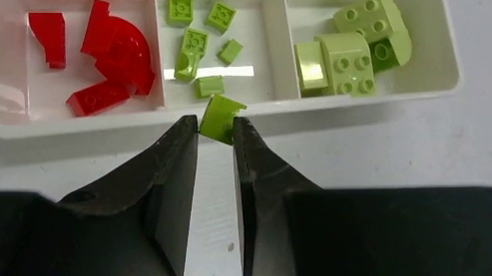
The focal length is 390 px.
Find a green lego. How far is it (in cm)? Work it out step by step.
Position in the image: (217, 124)
Edge pixels: (213, 139), (229, 99)
Apparent span = √((229 − 213)² + (139 − 99)²) = 43 px
Real span ≈ 1.6 cm
Distance = focal length × real span ÷ apparent span = 390 × 1.6 ÷ 43 = 14.5 cm
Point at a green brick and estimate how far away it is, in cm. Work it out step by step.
Position in the image: (221, 16)
Edge pixels: (214, 28), (227, 5)
Apparent span = √((227 − 214)² + (28 − 5)²) = 26 px
Real span ≈ 1.9 cm
Distance = focal length × real span ÷ apparent span = 390 × 1.9 ÷ 26 = 28.5 cm
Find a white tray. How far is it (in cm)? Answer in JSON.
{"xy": [15, 92], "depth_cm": 22.1}
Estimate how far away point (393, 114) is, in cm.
32.0
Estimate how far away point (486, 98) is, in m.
0.35
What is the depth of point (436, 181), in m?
0.32
